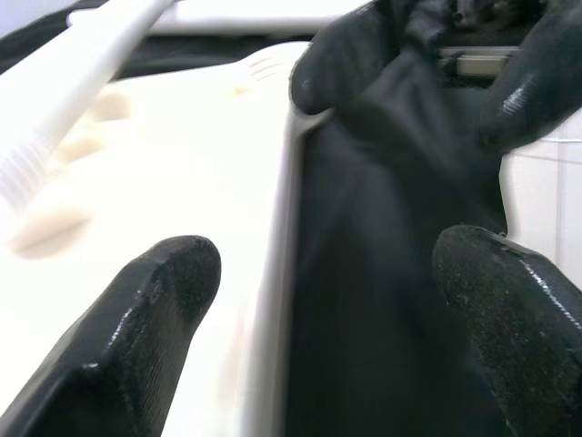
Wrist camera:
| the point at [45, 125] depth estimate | 6.2 inches |
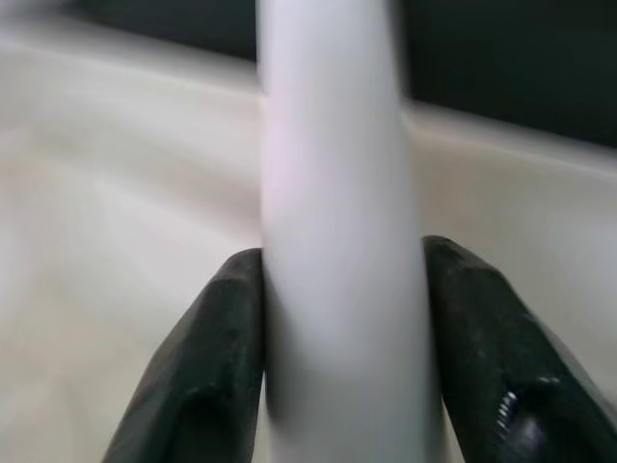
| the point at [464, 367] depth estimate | 2.5 inches |
